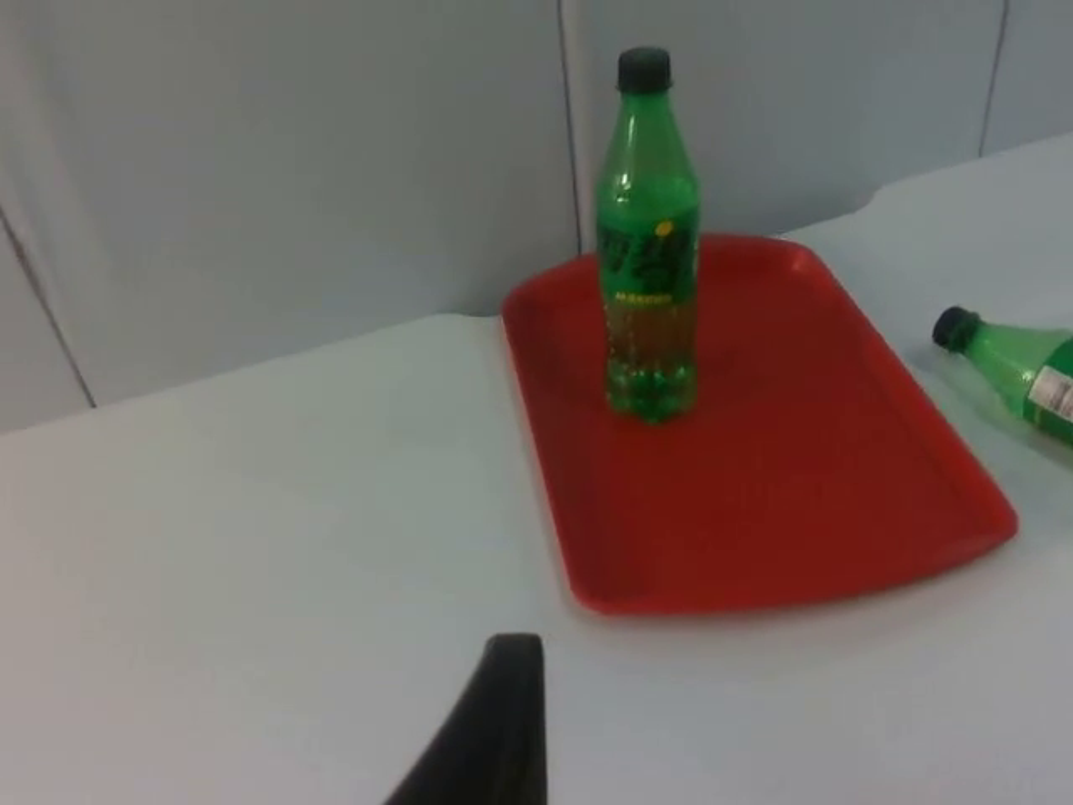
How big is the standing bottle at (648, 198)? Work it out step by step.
True size ~ 23.9 cm
Edges: (644, 421), (651, 47)
Apparent size = sqrt((651 - 644)**2 + (421 - 47)**2) = 374 px
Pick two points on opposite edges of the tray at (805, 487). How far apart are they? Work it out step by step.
True size ~ 25.7 cm
Edges: (542, 472), (911, 377)
Apparent size = sqrt((911 - 542)**2 + (472 - 377)**2) = 381 px
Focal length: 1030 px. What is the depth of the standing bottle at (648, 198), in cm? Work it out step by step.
Depth = focal length * true size / apparent size = 1030 * 23.9 / 374 = 65.8 cm
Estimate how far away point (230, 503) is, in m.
0.665
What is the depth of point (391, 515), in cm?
64.3
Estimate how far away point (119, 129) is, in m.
0.657
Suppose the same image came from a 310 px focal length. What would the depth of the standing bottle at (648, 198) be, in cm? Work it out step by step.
Depth = focal length * true size / apparent size = 310 * 23.9 / 374 = 19.8 cm
